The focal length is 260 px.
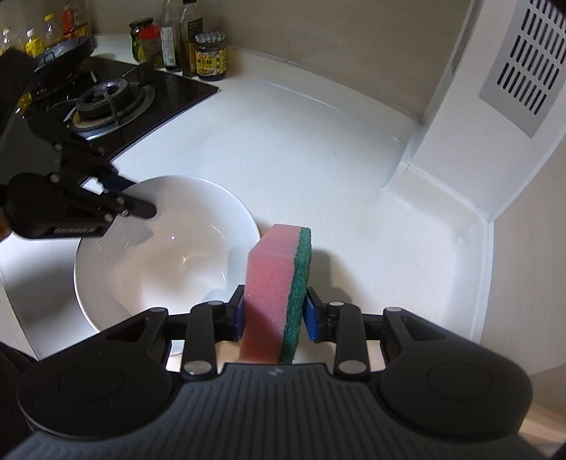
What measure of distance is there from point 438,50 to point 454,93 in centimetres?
15.1

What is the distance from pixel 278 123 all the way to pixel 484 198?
1.080 ft

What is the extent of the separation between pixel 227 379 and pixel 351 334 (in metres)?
0.04

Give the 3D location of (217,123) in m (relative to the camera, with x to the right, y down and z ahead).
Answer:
(-0.090, -0.167, 0.394)

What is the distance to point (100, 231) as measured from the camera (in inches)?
6.63

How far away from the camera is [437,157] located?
0.892 ft

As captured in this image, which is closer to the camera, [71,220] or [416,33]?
[71,220]

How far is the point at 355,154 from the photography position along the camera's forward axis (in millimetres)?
381

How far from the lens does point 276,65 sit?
0.45 meters

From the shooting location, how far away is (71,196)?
0.476 ft

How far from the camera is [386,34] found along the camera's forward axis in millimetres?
303

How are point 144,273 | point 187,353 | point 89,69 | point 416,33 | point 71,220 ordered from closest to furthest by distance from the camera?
1. point 187,353
2. point 71,220
3. point 144,273
4. point 416,33
5. point 89,69

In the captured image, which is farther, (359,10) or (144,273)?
(359,10)

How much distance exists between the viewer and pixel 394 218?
0.32 metres

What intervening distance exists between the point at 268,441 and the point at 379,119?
479 millimetres

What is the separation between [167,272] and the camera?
235 mm

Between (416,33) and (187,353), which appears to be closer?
(187,353)

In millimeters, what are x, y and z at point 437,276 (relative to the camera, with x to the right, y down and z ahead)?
(201, 59, 275)

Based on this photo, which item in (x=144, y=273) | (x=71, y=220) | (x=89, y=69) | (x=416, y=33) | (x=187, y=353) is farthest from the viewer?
(x=89, y=69)

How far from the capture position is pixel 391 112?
39.0 cm

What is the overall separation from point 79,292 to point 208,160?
24.7cm

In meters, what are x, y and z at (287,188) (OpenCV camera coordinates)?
(0.017, -0.050, 0.329)

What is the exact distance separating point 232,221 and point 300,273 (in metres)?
0.10
